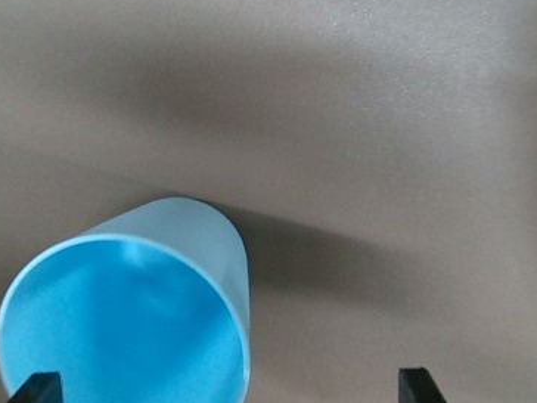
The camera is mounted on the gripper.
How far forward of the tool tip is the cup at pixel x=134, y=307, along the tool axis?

3.0 inches

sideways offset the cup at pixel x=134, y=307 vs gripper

Left 1.8 inches

